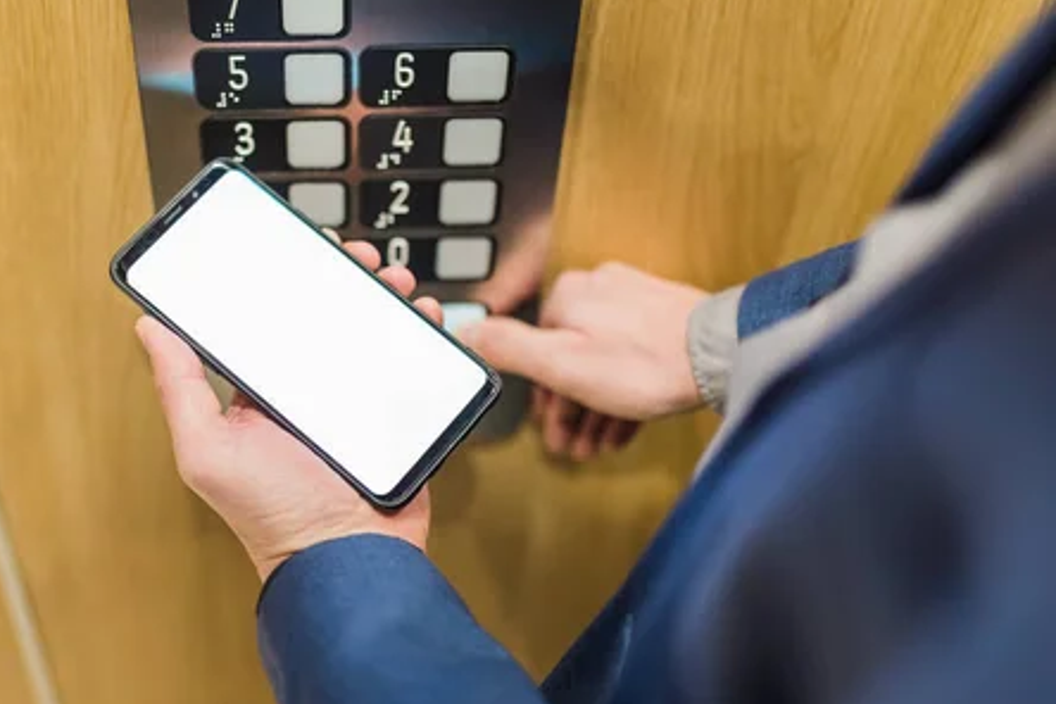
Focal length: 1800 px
The smartphone is roughly 6 cm across.
The estimated length of the smartphone is 14 cm.
The range from the camera to the smartphone is 67 cm.
